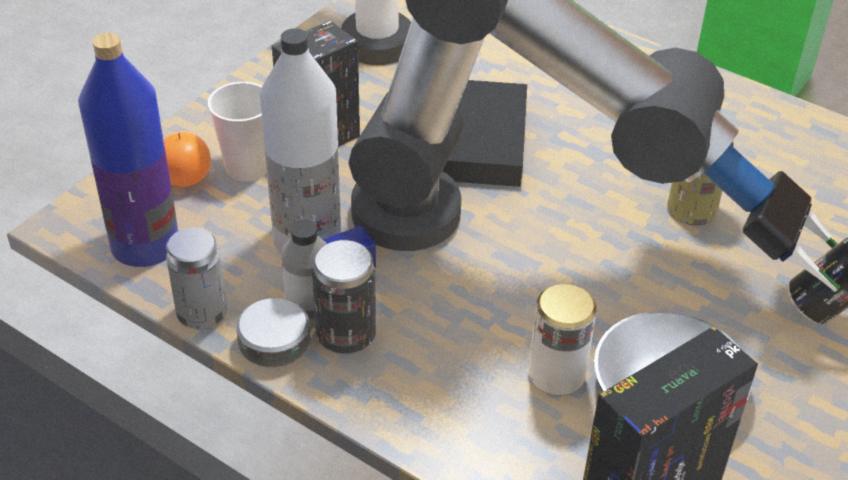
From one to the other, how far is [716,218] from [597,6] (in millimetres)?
1610

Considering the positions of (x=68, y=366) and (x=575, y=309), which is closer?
(x=68, y=366)

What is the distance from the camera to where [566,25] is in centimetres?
134.8

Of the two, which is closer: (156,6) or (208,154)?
(208,154)

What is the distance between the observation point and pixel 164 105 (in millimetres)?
2821

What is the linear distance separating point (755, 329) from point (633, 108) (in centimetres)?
32.5

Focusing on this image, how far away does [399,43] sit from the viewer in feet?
6.095

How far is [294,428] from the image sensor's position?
216.8 centimetres

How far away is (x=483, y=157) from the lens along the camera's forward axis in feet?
5.453

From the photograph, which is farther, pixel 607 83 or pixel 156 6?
pixel 156 6

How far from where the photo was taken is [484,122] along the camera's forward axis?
5.631 feet

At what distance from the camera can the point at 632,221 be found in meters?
1.632

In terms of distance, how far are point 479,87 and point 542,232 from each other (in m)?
0.273

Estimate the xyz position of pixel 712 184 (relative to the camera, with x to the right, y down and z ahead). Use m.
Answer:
(0.367, -0.071, 1.576)

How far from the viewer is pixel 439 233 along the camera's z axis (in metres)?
1.577

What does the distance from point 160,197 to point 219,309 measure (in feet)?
0.514

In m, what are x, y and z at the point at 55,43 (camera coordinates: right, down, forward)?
(-0.888, -0.474, 2.988)

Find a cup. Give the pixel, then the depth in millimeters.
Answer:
(242,133), 1605 millimeters
